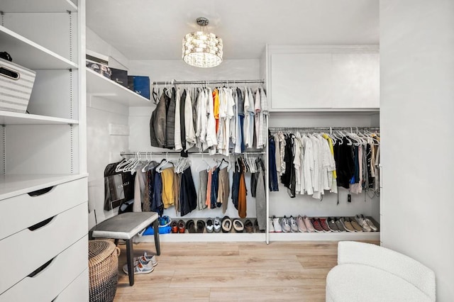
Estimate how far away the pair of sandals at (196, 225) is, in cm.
298.8
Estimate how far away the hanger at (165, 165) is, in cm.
305.9
